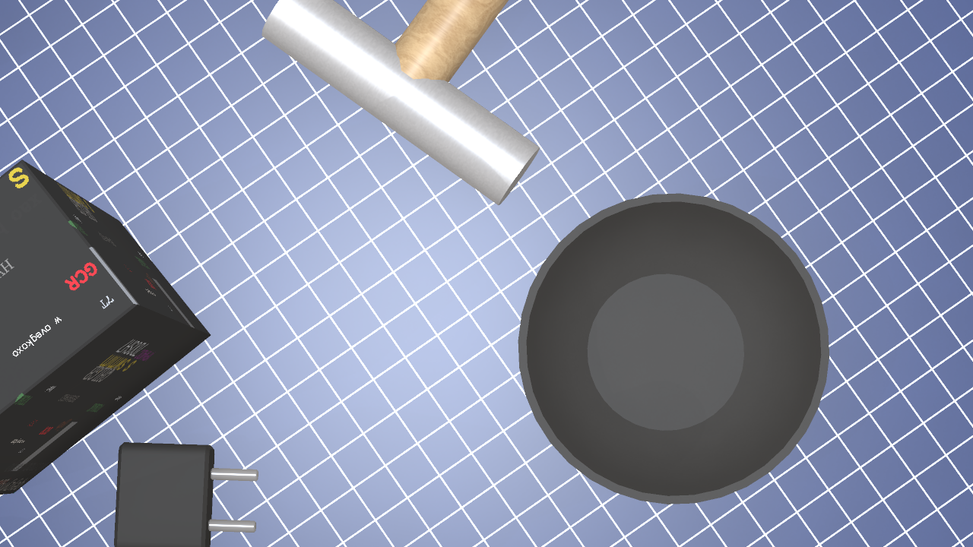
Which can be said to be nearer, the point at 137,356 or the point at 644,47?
the point at 137,356

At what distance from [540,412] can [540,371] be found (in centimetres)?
1.9

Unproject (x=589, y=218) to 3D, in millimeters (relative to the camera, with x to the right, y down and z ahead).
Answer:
(37, -20, 733)

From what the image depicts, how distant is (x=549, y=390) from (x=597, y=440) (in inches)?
1.03

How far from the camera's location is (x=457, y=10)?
0.75 m

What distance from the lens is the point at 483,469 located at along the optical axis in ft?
2.50

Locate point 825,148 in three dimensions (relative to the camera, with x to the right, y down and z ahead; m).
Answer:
(0.130, -0.048, 0.772)

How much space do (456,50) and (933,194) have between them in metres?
0.19

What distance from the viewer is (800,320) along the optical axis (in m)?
0.74

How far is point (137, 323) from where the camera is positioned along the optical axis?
0.63 meters

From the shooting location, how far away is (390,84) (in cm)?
74.6

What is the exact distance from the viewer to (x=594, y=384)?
759 mm

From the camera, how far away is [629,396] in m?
0.76

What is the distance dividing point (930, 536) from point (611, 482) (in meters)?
0.13

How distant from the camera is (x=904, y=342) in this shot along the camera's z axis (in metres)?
0.77

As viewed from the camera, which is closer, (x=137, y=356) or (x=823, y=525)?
(x=137, y=356)
